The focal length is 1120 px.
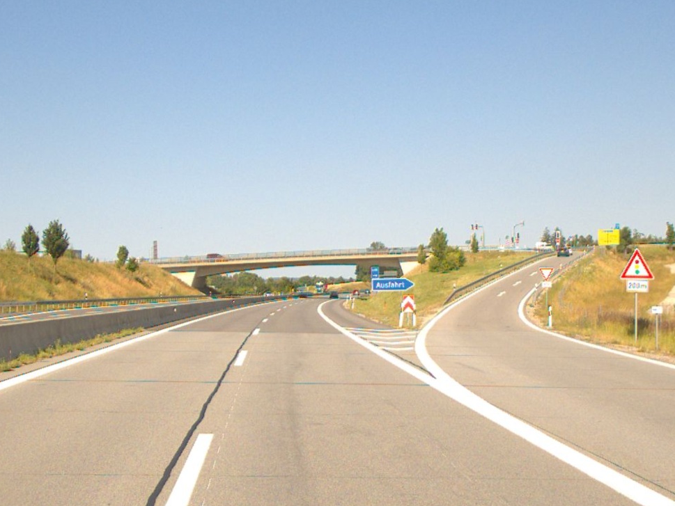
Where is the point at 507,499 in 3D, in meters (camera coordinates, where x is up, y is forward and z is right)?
(-1.77, 8.49, 1.28)

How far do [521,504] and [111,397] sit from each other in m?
9.08

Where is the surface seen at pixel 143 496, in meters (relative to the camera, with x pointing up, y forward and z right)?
(-1.74, 8.33, -1.45)

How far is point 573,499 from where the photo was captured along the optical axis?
8.55 metres

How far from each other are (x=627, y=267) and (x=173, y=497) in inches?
1363

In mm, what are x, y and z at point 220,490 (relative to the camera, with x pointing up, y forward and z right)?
(-1751, 8629, -907)

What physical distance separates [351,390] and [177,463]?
7815mm

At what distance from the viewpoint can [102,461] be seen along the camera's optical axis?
1000cm

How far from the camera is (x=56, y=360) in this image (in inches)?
946

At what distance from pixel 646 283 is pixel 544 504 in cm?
3378

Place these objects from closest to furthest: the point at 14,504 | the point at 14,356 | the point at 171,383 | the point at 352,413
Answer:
the point at 14,504
the point at 352,413
the point at 171,383
the point at 14,356

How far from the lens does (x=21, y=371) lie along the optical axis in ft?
68.6

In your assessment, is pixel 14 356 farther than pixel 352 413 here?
Yes

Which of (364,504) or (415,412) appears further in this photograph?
(415,412)

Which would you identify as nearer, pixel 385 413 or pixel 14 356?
pixel 385 413

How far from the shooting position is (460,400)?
16422 millimetres

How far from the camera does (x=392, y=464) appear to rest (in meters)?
10.1

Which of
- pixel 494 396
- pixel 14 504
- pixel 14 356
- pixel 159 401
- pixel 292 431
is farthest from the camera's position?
pixel 14 356

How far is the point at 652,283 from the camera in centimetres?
4049

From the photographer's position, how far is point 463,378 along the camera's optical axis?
67.1ft

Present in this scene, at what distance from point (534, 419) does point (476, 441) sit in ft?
8.08

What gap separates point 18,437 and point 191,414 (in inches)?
113

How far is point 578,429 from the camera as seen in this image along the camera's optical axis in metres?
13.0
